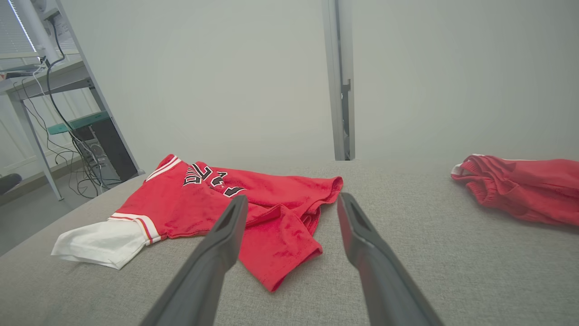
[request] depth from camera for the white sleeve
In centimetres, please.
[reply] 30 cm.
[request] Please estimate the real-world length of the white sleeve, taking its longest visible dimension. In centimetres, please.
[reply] 11 cm.
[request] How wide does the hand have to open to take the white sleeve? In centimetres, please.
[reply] 6 cm.
